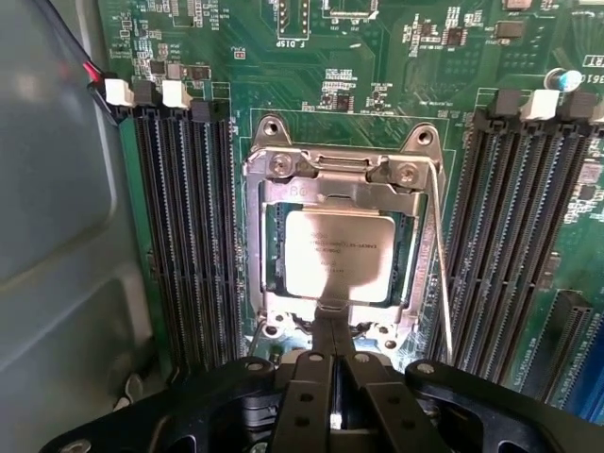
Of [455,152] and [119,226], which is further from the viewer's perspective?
[119,226]

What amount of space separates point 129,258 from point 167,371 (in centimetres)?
7.2

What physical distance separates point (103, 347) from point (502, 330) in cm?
17.5

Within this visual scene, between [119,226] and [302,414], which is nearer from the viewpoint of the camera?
[302,414]

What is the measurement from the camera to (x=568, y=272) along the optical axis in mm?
148

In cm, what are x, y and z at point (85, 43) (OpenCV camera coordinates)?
(-7.7, -6.6, 13.0)

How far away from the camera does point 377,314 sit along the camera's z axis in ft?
0.53

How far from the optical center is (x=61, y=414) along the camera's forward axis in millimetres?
142

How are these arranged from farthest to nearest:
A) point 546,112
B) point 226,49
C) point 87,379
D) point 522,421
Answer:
point 87,379 > point 226,49 > point 546,112 > point 522,421

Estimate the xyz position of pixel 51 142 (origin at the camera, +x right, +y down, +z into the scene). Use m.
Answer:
(-0.082, -0.029, 0.121)

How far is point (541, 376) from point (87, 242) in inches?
7.91

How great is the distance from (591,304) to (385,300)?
0.263 feet

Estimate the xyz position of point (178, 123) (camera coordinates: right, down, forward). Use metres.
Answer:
(-0.048, -0.042, 0.144)

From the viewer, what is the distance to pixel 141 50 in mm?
137

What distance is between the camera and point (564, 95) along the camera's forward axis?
11.1 cm

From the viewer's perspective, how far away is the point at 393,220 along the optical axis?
5.57 inches

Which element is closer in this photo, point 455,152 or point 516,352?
point 455,152

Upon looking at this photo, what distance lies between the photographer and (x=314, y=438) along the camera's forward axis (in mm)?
71

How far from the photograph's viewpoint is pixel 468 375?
100 millimetres

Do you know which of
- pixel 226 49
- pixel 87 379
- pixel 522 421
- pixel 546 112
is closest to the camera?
pixel 522 421

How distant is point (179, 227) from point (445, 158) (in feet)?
0.37

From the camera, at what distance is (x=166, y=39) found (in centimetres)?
13.4

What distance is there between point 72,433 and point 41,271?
0.222 ft
